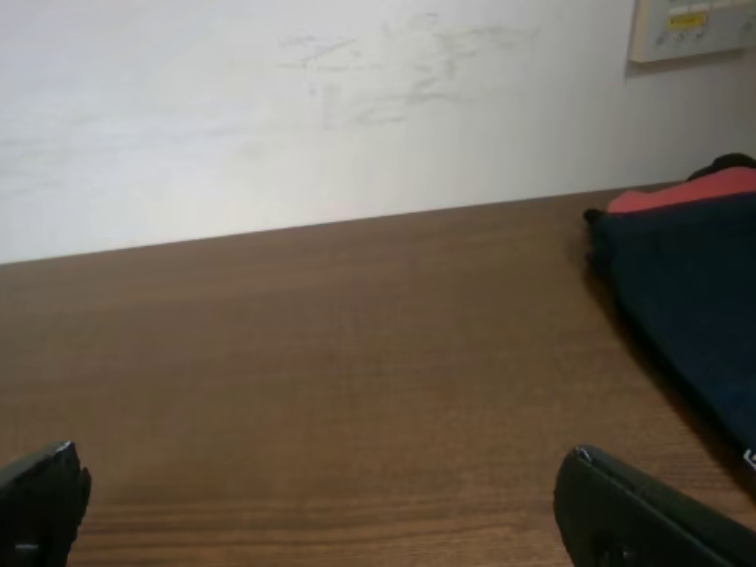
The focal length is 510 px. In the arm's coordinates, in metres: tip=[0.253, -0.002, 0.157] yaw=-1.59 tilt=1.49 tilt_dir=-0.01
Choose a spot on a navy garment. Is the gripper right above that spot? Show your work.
Navy garment: at (711, 265)
Going straight down, the gripper lands: below the image
Error right in the image ≈ 0.279 m
Error up in the image ≈ 0.278 m
Image right, in the arm's axes = (cos(yaw), sin(yaw)) = (cos(-1.59), sin(-1.59)) = (-0.019, -1.000)
Image up, in the arm's axes = (-sin(yaw), cos(yaw)) = (1.000, -0.019)
Move = error right × image right + error up × image up = 0.279 × (-0.019, -1.000) + 0.278 × (1.000, -0.019) = (0.273, -0.284) m
New position = tip + move = (0.253, -0.002) + (0.273, -0.284) = (0.526, -0.286) m
Distance to move = √(0.273² + (-0.284)²) = 0.394 m
Lined up (within 0.02 m)? 0.394 ≥ 0.02, so no
